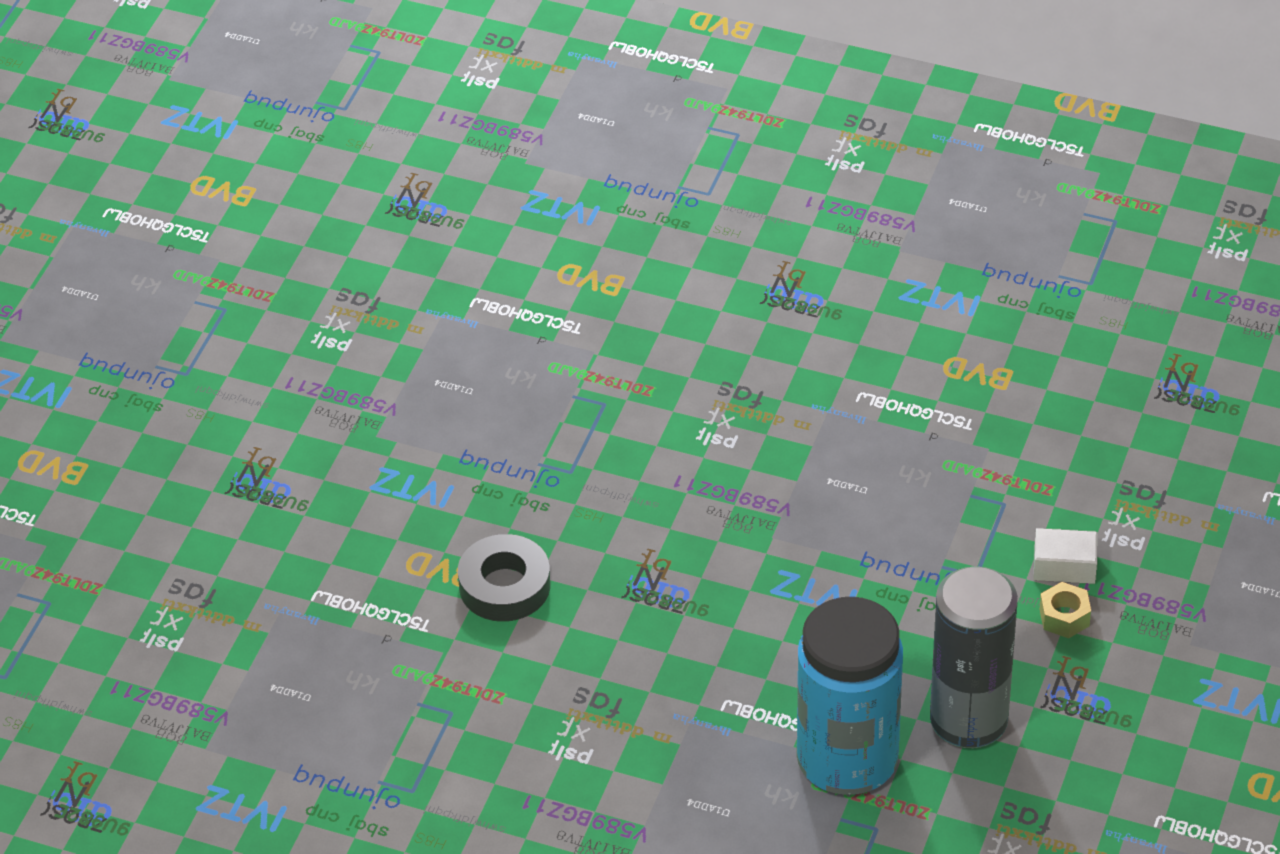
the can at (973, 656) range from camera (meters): 2.54
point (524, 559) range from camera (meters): 2.71
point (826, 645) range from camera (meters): 2.50
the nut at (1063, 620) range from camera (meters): 2.66
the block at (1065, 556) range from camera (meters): 2.69
